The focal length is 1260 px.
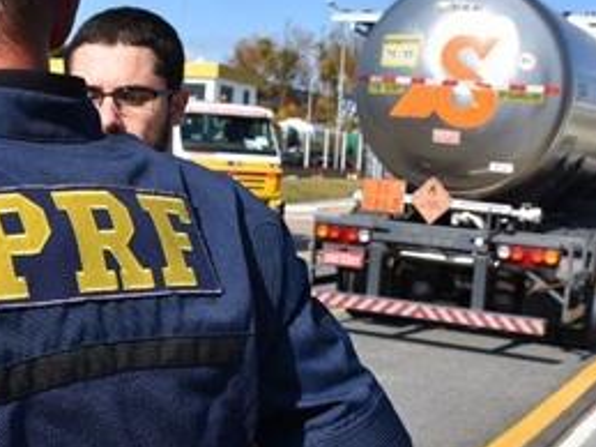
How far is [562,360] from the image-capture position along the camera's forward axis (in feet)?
38.3

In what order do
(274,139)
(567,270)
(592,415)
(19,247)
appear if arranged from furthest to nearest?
1. (274,139)
2. (567,270)
3. (592,415)
4. (19,247)

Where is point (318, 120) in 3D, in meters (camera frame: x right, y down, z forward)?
(1.24, -6.18, 75.95)

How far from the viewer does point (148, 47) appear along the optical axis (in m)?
4.09

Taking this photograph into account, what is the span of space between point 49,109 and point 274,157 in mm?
20194

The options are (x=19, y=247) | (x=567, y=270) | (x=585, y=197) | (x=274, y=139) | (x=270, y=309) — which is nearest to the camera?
(x=19, y=247)

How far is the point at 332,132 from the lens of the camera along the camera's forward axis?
7014cm

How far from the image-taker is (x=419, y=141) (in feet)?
38.5

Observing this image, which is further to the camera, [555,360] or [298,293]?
[555,360]

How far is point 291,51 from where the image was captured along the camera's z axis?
2836 inches

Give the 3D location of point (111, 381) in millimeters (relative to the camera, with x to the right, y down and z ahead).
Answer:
(-222, 188, 1507)

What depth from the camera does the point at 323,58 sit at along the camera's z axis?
2859 inches

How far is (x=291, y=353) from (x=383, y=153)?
10.5 metres

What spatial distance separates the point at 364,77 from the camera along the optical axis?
1202 centimetres

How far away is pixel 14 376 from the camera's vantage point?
1.42 m

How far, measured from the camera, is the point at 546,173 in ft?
38.8

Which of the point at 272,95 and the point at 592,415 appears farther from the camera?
the point at 272,95

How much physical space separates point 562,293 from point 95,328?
10.6 meters

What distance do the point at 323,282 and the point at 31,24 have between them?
13271 mm

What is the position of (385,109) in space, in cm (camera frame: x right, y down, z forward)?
(82, -107, 1181)

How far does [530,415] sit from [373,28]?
14.9 feet

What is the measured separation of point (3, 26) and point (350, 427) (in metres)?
0.76

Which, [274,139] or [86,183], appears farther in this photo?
[274,139]
